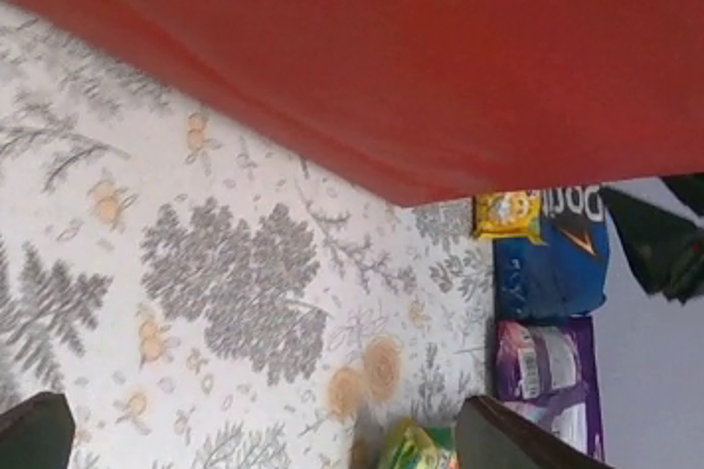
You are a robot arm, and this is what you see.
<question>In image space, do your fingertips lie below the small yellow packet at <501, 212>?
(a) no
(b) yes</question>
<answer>(b) yes</answer>
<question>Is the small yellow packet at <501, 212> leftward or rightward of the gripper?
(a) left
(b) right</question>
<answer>(b) right</answer>
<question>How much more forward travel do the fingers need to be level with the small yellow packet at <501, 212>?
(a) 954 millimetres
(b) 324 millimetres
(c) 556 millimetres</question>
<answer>(b) 324 millimetres</answer>
